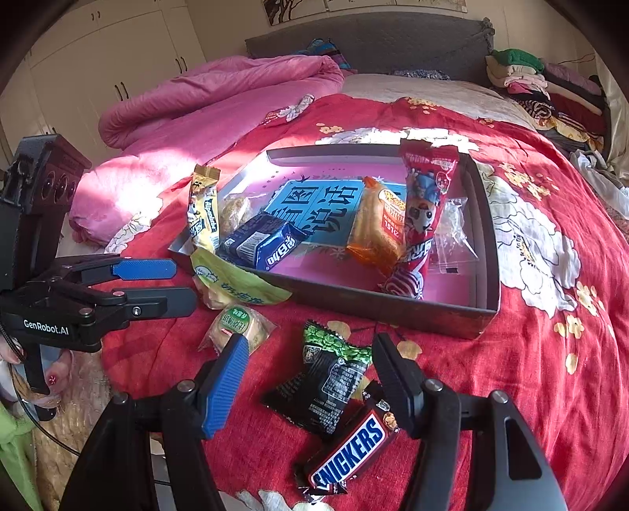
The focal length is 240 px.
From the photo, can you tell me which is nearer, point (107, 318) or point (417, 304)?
point (107, 318)

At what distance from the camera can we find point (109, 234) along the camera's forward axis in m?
0.35

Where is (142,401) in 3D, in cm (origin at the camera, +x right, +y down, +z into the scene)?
(-6.2, 4.6, 6.3)

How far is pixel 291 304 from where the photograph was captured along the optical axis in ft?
0.63

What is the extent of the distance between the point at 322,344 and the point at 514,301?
0.508ft

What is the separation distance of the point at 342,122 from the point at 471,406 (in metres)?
0.54

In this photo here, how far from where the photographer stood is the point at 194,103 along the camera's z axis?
58.9 cm

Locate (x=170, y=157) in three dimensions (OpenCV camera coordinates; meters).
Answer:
(-0.293, -0.242, 0.392)

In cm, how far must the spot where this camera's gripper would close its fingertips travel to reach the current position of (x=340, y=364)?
2.7

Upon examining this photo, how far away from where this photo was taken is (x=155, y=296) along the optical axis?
114mm

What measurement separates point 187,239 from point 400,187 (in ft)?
0.84

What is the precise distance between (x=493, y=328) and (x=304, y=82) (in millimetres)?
916

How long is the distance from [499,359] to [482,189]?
16.1 cm

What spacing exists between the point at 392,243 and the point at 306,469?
0.551 feet

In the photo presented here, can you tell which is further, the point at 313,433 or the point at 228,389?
the point at 313,433

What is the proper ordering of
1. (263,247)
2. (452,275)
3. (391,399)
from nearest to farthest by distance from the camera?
(391,399) → (452,275) → (263,247)

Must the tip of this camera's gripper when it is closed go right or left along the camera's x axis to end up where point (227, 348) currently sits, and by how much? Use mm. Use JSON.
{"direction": "left", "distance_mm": 39}

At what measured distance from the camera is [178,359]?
7.20 inches

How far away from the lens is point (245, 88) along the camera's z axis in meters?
0.62

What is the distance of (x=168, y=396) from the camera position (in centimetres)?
6.5

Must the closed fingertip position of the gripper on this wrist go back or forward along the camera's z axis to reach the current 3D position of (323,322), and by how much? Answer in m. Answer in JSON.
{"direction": "forward", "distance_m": 0.044}

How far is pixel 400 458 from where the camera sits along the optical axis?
0.11 metres

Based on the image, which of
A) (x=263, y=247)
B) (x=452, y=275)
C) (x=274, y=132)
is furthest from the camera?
(x=274, y=132)

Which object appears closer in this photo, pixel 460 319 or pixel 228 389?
pixel 228 389

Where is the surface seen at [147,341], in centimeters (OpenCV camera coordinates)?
(-17.0, 6.9, 20.1)

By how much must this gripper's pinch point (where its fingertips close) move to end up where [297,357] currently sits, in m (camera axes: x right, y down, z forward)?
(-0.012, 0.021, 0.034)

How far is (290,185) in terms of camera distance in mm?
307
